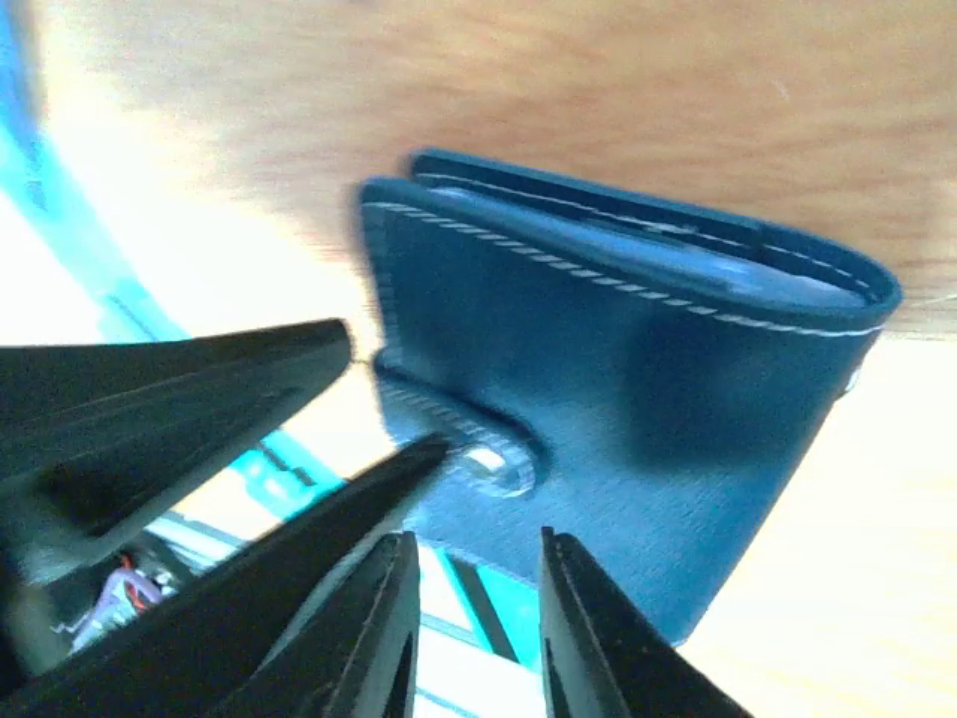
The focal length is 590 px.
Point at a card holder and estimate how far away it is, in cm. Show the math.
Location: (630, 403)
Edges: (377, 289), (799, 460)
Span in pixels = √((799 − 377)² + (460 − 289)²) = 455 px
True span ≈ 7.4 cm
Depth = focal length × true span ÷ span in pixels = 590 × 7.4 ÷ 455 = 9.6 cm
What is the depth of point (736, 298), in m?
0.073
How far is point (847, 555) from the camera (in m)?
0.117
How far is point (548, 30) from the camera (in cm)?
8.1
